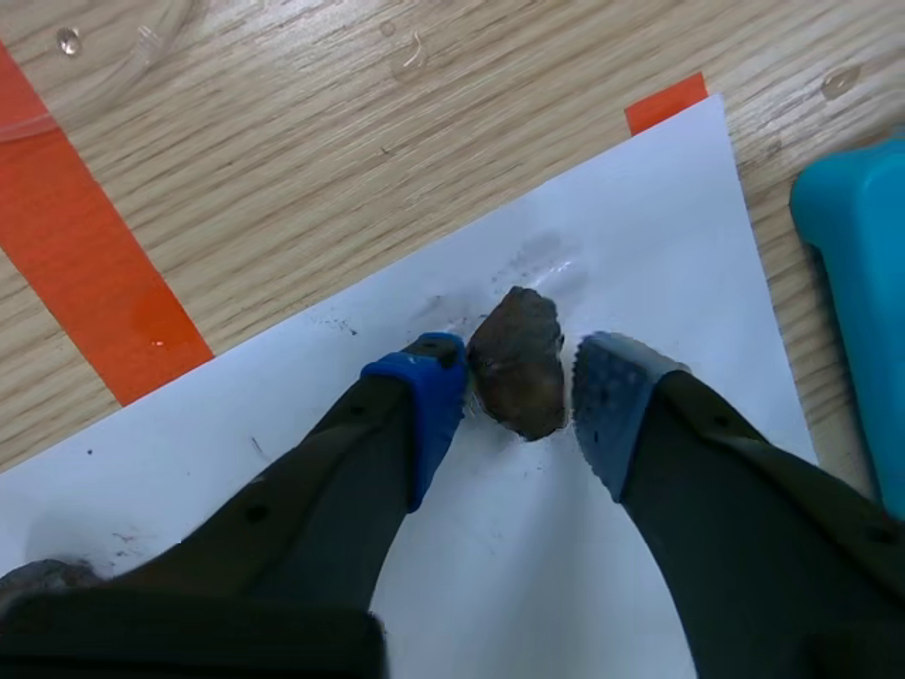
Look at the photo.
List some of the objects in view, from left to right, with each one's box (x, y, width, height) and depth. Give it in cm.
1. orange tape strip: [0, 44, 214, 361]; 9.6 cm
2. white paper sheet: [0, 96, 814, 583]; 13.3 cm
3. clear plastic object: [0, 0, 198, 141]; 9.2 cm
4. orange tape strip: [625, 72, 83, 64]; 11.5 cm
5. teal plastic object: [790, 134, 115, 385]; 11.6 cm

